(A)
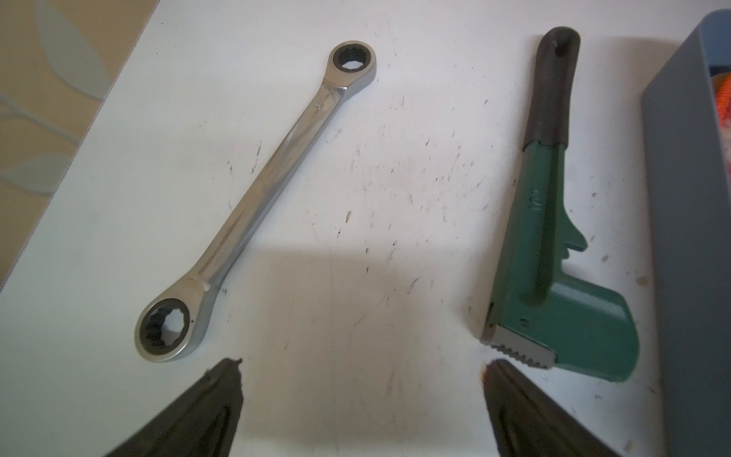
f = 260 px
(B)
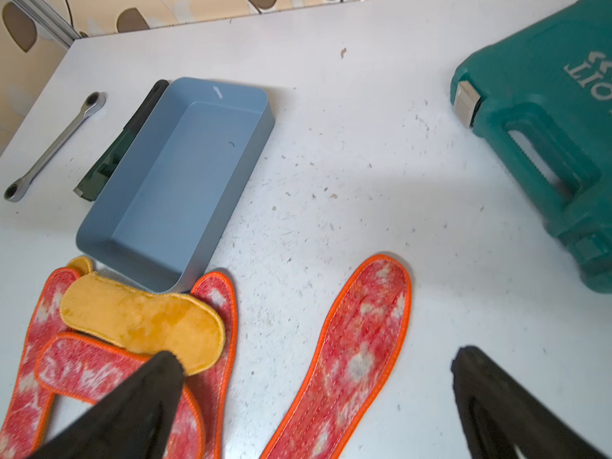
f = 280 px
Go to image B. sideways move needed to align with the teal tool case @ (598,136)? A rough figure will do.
9 inches to the right
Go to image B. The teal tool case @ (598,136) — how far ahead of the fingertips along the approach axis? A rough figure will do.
about 7 inches
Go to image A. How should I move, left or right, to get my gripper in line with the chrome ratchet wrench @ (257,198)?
left
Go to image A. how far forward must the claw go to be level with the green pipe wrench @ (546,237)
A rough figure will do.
about 2 inches
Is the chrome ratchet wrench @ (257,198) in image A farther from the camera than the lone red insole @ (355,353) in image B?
no
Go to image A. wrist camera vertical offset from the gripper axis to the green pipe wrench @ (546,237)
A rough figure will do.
1 inch up
